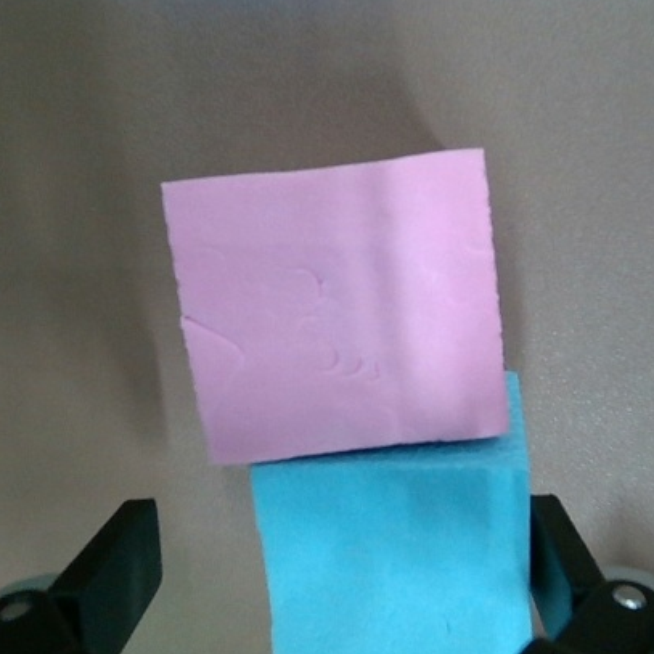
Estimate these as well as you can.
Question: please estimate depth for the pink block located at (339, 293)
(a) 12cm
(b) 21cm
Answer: (a)

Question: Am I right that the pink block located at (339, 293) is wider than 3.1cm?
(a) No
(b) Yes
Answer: (b)

